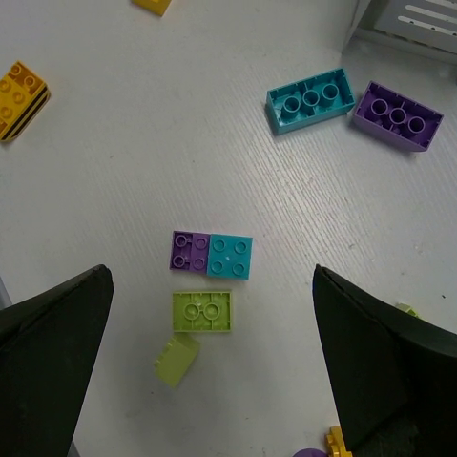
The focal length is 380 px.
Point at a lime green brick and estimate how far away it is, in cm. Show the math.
Position in the image: (179, 354)
Edge pixels: (162, 379), (190, 336)
Span in pixels = sqrt((190 - 162)**2 + (379 - 336)**2) = 51 px
Actual span ~ 3.8 cm
Distance from the camera = focal length * actual span / span in pixels = 380 * 3.8 / 51 = 28.3 cm
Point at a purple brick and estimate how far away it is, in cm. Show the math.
Position in the image: (389, 115)
Edge pixels: (359, 102), (432, 137)
Span in pixels = sqrt((432 - 359)**2 + (137 - 102)**2) = 81 px
Actual span ~ 6.3 cm
Distance from the camera = focal length * actual span / span in pixels = 380 * 6.3 / 81 = 29.6 cm
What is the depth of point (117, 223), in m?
0.32
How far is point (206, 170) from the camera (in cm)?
32.0
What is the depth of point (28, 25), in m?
0.33
